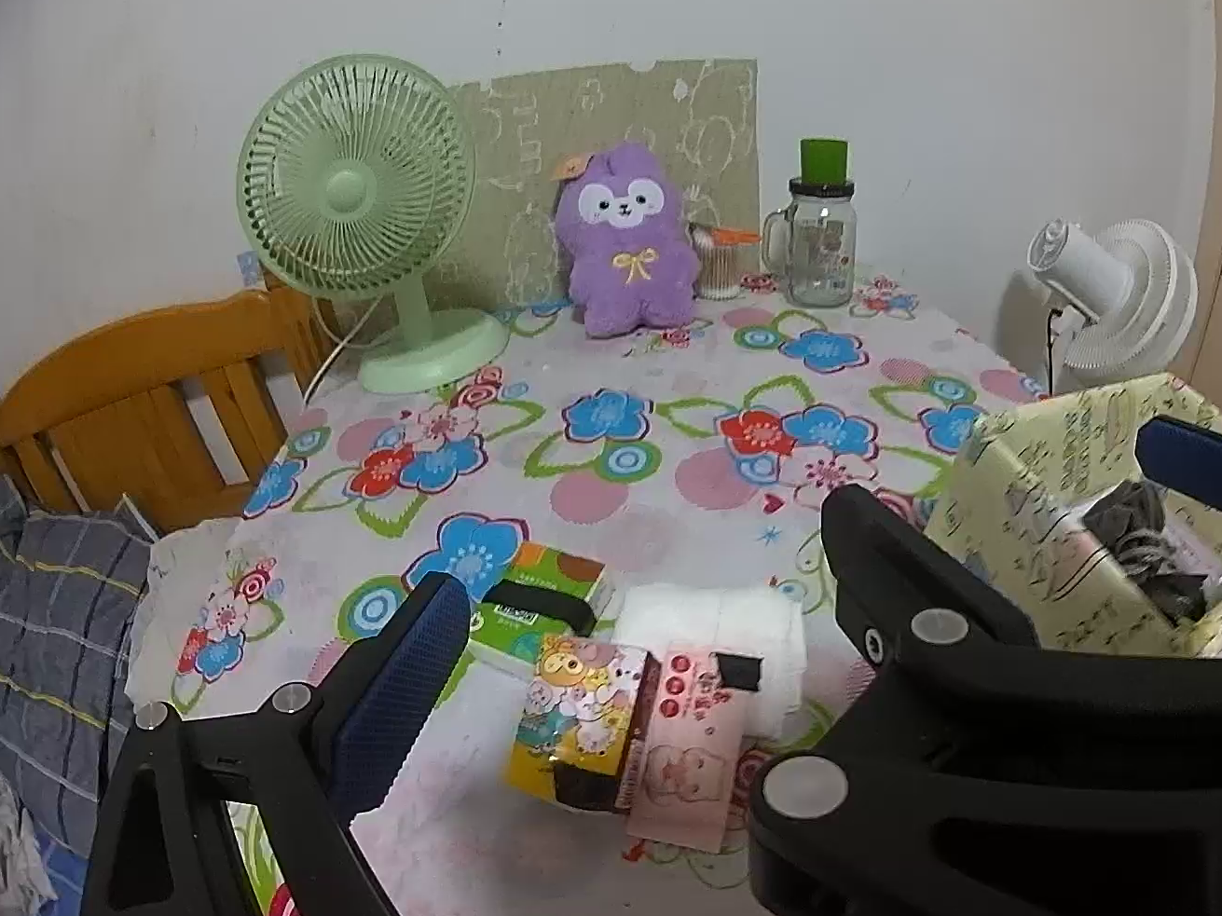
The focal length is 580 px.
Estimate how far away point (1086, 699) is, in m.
0.043
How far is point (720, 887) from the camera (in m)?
0.168
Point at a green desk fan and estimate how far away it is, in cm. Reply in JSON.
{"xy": [355, 167], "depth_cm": 35.9}
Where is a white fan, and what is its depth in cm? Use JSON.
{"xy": [1132, 280], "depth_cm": 64.8}
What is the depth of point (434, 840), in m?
0.179
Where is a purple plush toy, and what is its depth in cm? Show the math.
Position in the image: (620, 225)
Edges: (570, 252), (683, 227)
Size in the image = √((683 − 570)² + (252 − 227)²) = 116 px
True size ≈ 12.3 cm
Depth = focal length × true size / size in the image = 580 × 12.3 / 116 = 61.5 cm
